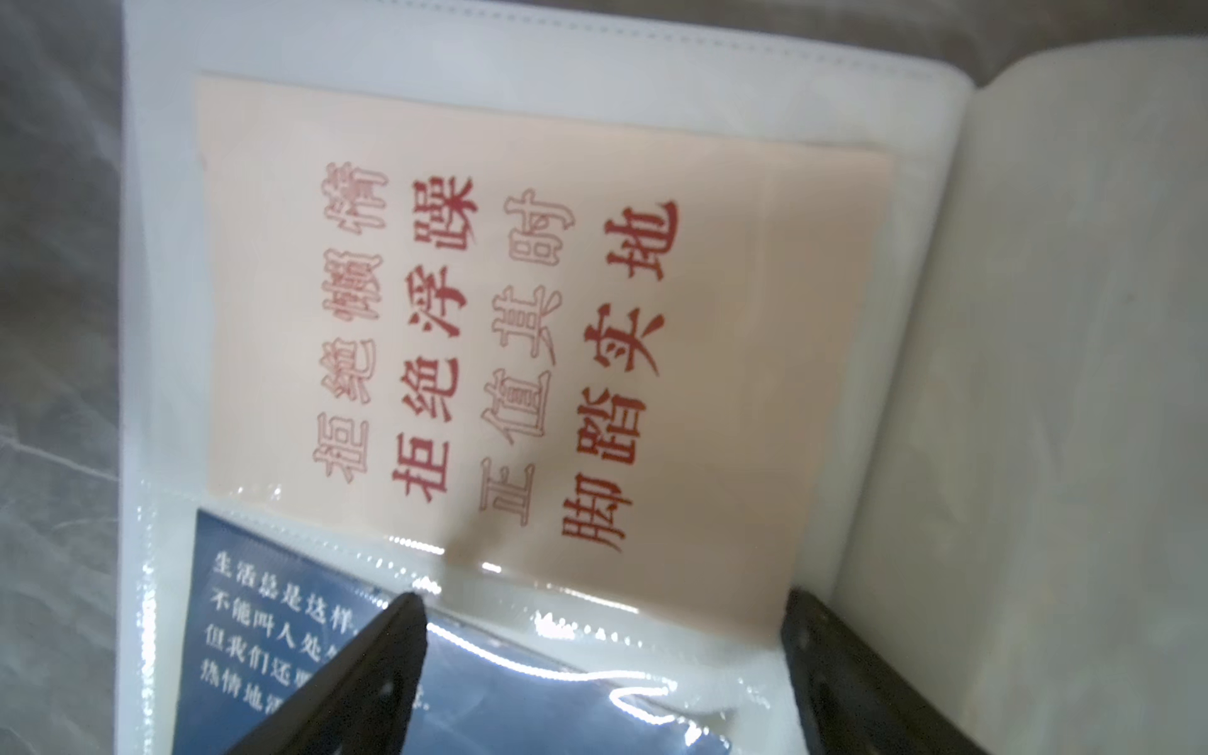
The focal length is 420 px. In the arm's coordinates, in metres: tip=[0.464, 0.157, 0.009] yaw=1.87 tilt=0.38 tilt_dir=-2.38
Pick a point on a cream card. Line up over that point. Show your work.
Cream card: pixel (535, 328)
Going straight down, the gripper lands at: (604, 617)
Offset right in the picture ≈ -0.014 m
Offset up in the picture ≈ 0.060 m
Picture right, in the arm's axes = (cos(yaw), sin(yaw)) = (cos(1.87), sin(1.87)) = (-0.295, 0.956)
Picture up, in the arm's axes = (-sin(yaw), cos(yaw)) = (-0.956, -0.295)
Move = offset right × picture right + offset up × picture up = -0.014 × (-0.295, 0.956) + 0.060 × (-0.956, -0.295) = (-0.053, -0.031) m
New position = tip + move = (0.464, 0.157) + (-0.053, -0.031) = (0.411, 0.126) m
Length of the move = √((-0.053)² + (-0.031)²) = 0.061 m
Already lined up (within 0.02 m)? 0.061 ≥ 0.02, so no
